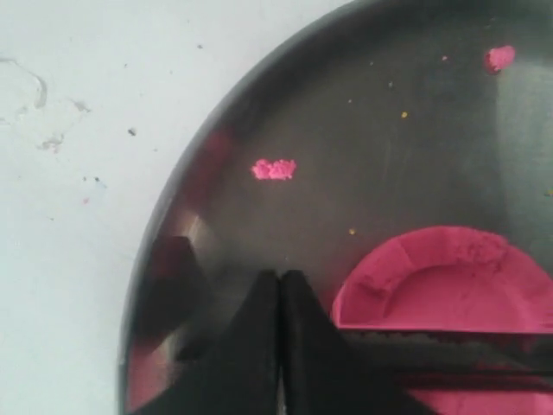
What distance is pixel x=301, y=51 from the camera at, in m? Pixel x=301, y=51 sits about 0.147 meters away.
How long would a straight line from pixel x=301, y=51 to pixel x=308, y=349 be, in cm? Approximately 10.4 centimeters.
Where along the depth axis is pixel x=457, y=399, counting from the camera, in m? I'd say 0.114 meters.
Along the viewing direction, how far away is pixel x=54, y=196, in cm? It's roughly 14.3 centimeters from the lens.
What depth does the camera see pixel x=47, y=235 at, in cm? About 14.1 centimeters.
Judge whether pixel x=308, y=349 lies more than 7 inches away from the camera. No.
